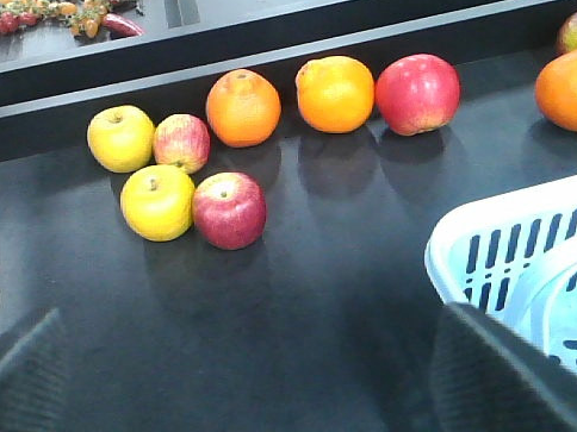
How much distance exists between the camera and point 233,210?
581 millimetres

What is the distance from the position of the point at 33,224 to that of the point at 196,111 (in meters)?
0.25

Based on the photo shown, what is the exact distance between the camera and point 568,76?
64.8 cm

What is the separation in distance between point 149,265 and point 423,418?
305 mm

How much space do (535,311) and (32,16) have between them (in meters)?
0.94

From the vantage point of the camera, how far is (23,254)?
642mm

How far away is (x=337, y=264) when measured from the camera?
600 millimetres

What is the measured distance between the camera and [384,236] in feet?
2.04

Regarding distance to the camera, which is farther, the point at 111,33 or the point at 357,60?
the point at 111,33

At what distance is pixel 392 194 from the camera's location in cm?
65.9

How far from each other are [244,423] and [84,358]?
0.17 m

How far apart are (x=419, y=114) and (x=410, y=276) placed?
0.19 meters

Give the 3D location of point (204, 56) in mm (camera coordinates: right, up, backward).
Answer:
(-119, 227, -824)

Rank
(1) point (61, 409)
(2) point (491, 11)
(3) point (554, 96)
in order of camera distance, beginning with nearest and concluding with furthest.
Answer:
1. (1) point (61, 409)
2. (3) point (554, 96)
3. (2) point (491, 11)

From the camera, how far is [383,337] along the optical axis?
543 mm

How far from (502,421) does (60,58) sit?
799mm

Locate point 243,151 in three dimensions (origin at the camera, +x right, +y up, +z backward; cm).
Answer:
(-5.6, 8.0, -72.7)

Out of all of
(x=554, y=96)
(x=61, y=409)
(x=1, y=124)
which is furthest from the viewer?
(x=1, y=124)

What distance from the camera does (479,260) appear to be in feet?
1.56

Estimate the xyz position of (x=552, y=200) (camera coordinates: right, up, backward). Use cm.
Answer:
(19.2, 1.2, -44.6)

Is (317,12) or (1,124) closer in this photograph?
(1,124)

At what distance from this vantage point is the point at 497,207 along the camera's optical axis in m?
0.44

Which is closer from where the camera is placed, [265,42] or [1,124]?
[1,124]
